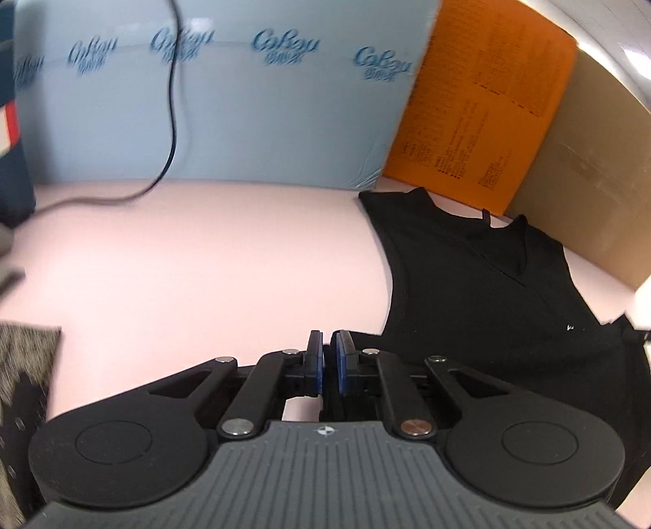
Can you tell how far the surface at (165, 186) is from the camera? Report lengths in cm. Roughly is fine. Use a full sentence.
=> Looking through the camera, the surface at (165, 186) is about 27 cm away.
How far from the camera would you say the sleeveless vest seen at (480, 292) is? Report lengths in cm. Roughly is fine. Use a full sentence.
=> From the lens, the sleeveless vest seen at (480, 292) is about 25 cm away.
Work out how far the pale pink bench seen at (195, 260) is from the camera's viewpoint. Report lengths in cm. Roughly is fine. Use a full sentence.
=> Seen from the camera, the pale pink bench seen at (195, 260) lies at a depth of 22 cm.
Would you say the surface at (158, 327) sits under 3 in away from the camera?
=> no
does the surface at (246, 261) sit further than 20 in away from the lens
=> no
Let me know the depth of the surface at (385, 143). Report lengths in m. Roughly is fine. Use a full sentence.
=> The surface at (385, 143) appears at a camera distance of 0.28 m.
